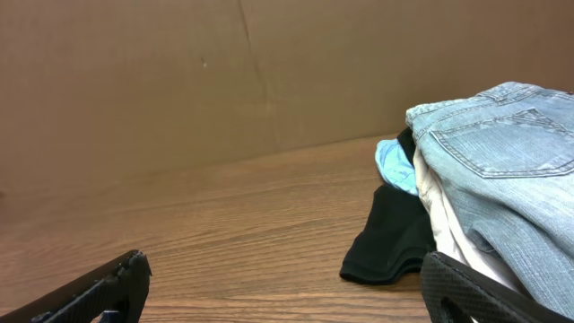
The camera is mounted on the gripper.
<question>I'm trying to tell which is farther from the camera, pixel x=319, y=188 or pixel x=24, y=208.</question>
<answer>pixel x=24, y=208</answer>
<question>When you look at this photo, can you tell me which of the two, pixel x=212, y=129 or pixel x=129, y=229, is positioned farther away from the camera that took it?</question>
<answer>pixel x=212, y=129</answer>
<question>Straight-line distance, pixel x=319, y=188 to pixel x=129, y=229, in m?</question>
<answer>roughly 0.337m</answer>
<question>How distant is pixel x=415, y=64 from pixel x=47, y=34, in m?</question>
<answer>roughly 0.714m</answer>
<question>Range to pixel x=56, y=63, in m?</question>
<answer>roughly 0.595m</answer>
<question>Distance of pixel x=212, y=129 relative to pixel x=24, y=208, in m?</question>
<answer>roughly 0.522m</answer>
